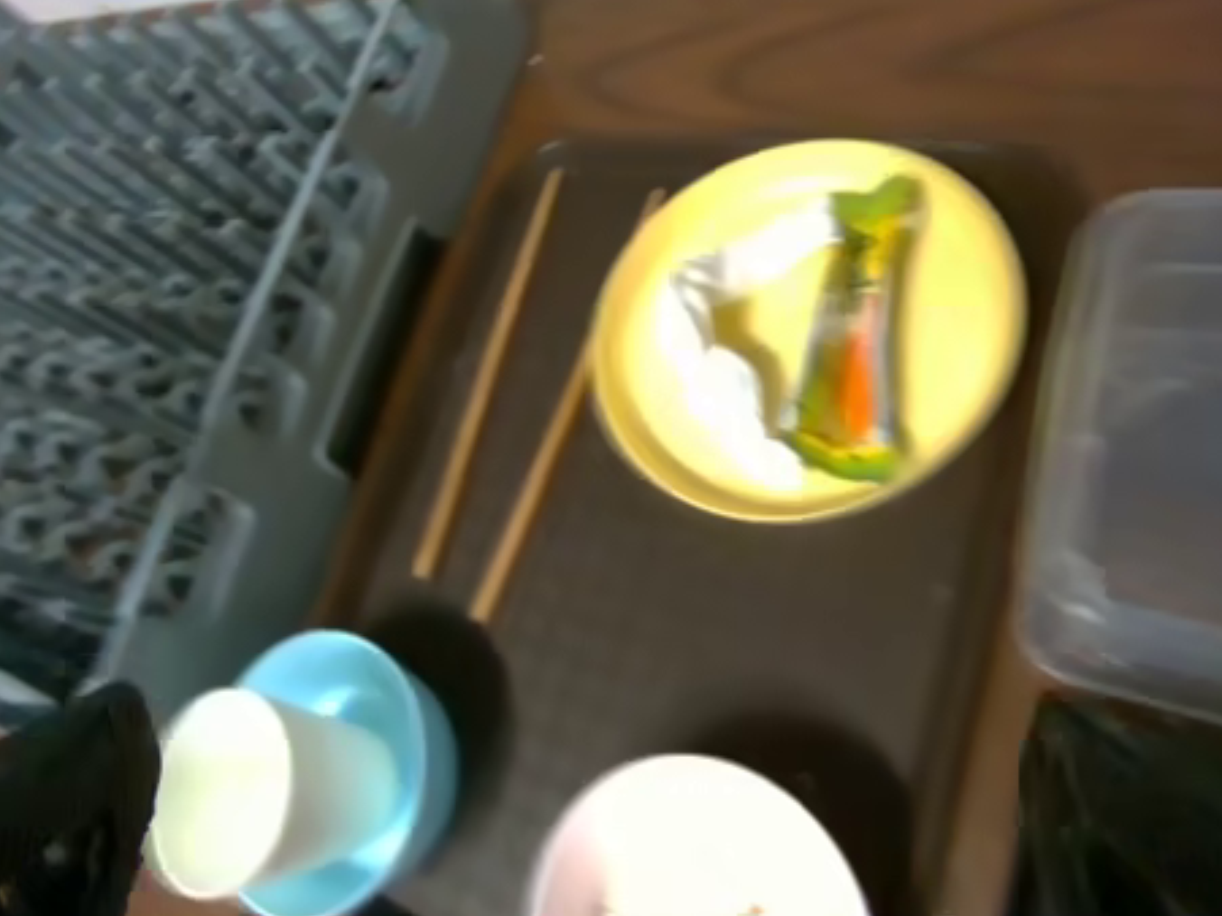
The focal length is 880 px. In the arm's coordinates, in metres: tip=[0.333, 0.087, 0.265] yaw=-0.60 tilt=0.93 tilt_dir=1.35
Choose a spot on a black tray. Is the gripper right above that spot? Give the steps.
Black tray: pixel (762, 646)
Spot straight below the gripper: (904, 809)
Error right in the picture ≈ -0.048 m
Error up in the picture ≈ 0.062 m
Picture right, in the arm's axes = (cos(yaw), sin(yaw)) = (cos(-0.60), sin(-0.60)) = (0.825, -0.565)
Picture up, in the arm's axes = (-sin(yaw), cos(yaw)) = (0.565, 0.825)
Move = error right × picture right + error up × picture up = -0.048 × (0.825, -0.565) + 0.062 × (0.565, 0.825) = (-0.005, 0.078) m
Goal = tip + move = (0.333, 0.087) + (-0.005, 0.078) = (0.328, 0.165) m
Length of the move = √((-0.005)² + 0.078²) = 0.078 m
Lined up (within 0.02 m)? 0.078 ≥ 0.02, so no
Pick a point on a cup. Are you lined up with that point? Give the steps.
Cup: pixel (280, 776)
Spot straight below the gripper: (904, 809)
Error right in the picture ≈ -0.215 m
Error up in the picture ≈ 0.009 m
Picture right, in the arm's axes = (cos(yaw), sin(yaw)) = (cos(-0.60), sin(-0.60)) = (0.825, -0.565)
Picture up, in the arm's axes = (-sin(yaw), cos(yaw)) = (0.565, 0.825)
Move = error right × picture right + error up × picture up = -0.215 × (0.825, -0.565) + 0.009 × (0.565, 0.825) = (-0.172, 0.129) m
Goal = tip + move = (0.333, 0.087) + (-0.172, 0.129) = (0.161, 0.216) m
Length of the move = √((-0.172)² + 0.129²) = 0.215 m
Lined up (within 0.02 m)? 0.215 ≥ 0.02, so no
